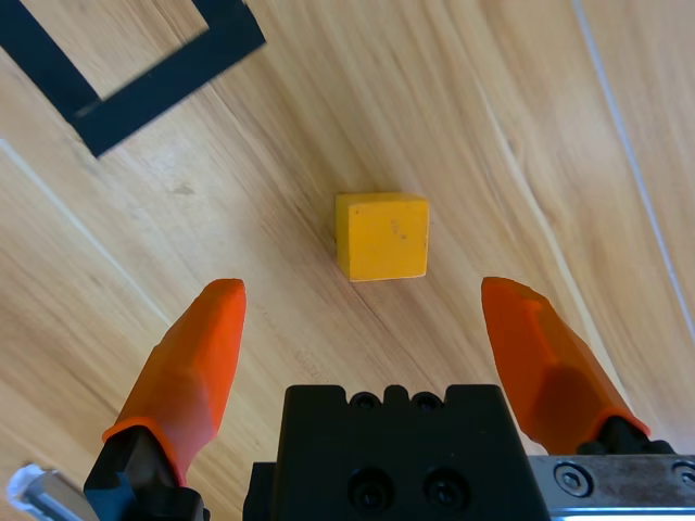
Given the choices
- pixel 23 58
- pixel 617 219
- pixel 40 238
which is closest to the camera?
pixel 23 58

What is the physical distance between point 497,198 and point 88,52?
8.90 inches

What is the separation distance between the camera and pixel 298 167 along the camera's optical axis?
0.23m

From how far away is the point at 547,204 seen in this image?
26.2 cm

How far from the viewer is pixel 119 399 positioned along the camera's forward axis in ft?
0.81

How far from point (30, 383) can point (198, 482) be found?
4.56 inches

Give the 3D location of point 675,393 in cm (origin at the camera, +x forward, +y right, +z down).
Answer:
(33.1, 25.9, 9.8)

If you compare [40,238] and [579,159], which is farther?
[579,159]

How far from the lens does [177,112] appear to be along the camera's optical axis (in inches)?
8.24

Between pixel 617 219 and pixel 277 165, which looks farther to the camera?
pixel 617 219

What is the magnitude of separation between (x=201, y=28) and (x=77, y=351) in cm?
18.2

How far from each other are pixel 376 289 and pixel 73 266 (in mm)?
166

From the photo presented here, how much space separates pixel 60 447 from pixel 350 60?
275 millimetres

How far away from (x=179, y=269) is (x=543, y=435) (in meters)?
0.19

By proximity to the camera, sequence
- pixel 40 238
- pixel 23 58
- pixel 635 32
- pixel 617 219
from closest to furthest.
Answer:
pixel 23 58 → pixel 40 238 → pixel 635 32 → pixel 617 219

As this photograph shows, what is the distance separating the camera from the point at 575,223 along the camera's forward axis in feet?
0.88

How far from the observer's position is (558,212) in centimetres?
26.5

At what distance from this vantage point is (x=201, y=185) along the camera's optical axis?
0.22m

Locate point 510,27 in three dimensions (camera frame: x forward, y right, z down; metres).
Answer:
(0.227, 0.088, -0.130)

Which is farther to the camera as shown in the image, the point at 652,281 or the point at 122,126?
the point at 652,281

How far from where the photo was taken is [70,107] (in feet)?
0.66

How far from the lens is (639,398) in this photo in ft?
1.07

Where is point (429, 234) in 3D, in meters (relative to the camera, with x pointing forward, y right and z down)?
(0.253, 0.049, -0.021)
